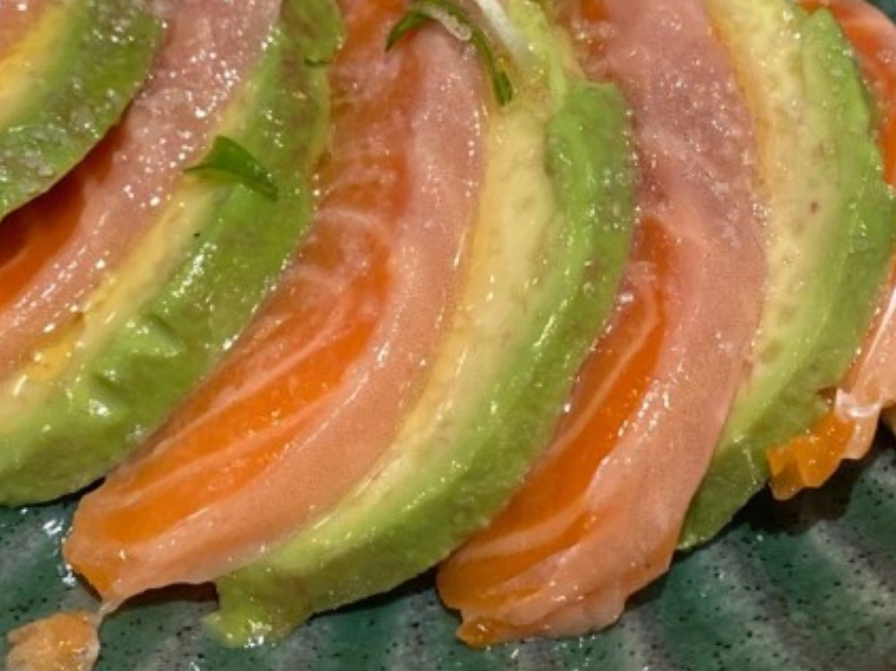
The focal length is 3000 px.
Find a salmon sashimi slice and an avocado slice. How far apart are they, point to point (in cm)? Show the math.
Salmon sashimi slice: pixel (646, 334), depth ≈ 29.3 cm
Avocado slice: pixel (478, 351), depth ≈ 29.4 cm
Gap across the image ≈ 1.7 cm
Depth gap = 29.4 - 29.3 = 0.1 cm
Total distance = sqrt(gap across the image^2 + depth gap^2) = sqrt(1.7^2 + 0.1^2) = 1.7 cm
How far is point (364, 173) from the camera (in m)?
0.314
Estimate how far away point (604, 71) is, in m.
0.320
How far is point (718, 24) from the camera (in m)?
0.322
